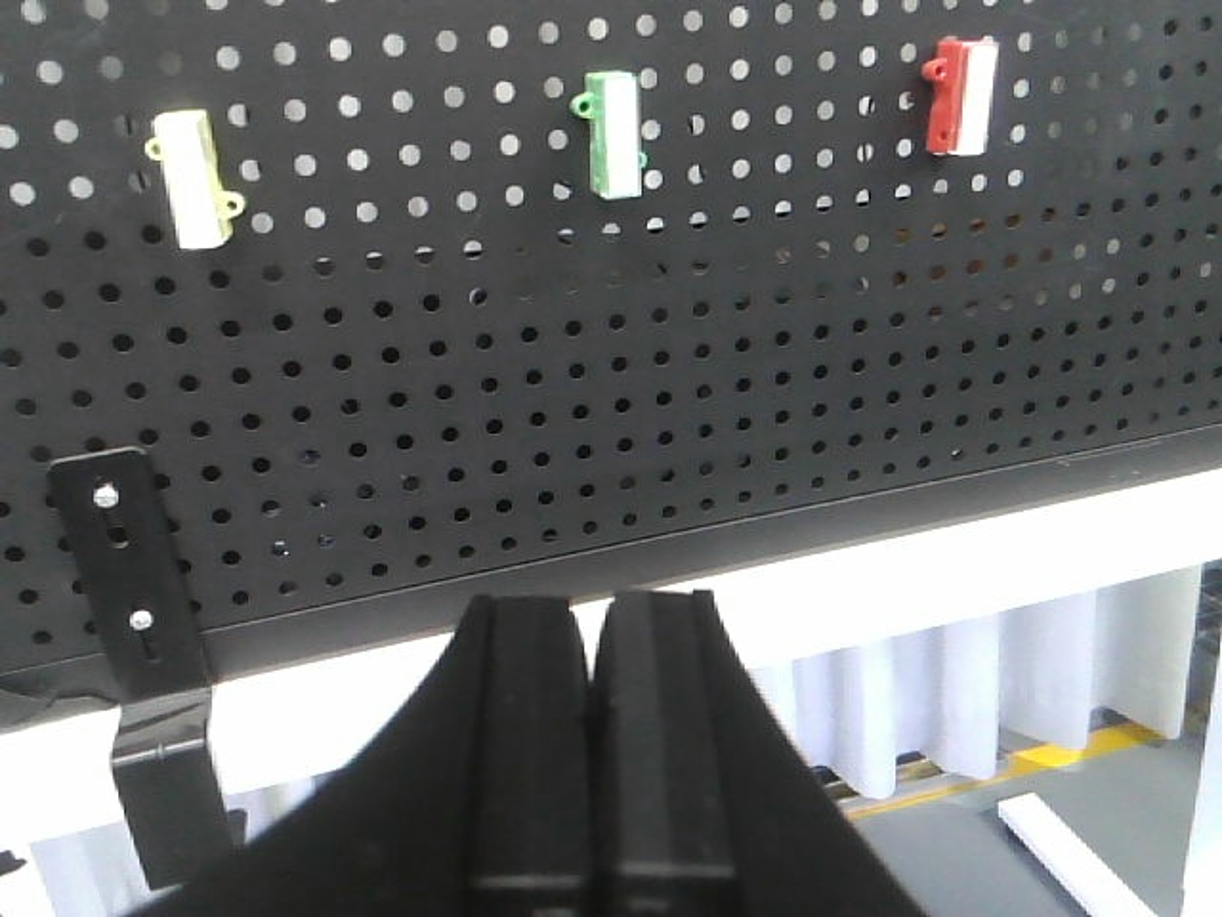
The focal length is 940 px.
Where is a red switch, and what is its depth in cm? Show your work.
Location: (961, 75)
Edge pixels: (960, 41), (960, 155)
Apparent span = 155 − 41 = 114 px
Actual span ≈ 3.7 cm
Distance from the camera = focal length × actual span / apparent span = 940 × 3.7 / 114 = 30.5 cm
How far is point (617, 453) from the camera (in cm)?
34.3
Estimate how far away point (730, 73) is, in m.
0.308
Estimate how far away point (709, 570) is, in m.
0.375
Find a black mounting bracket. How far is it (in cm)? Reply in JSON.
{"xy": [107, 501], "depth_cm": 29.8}
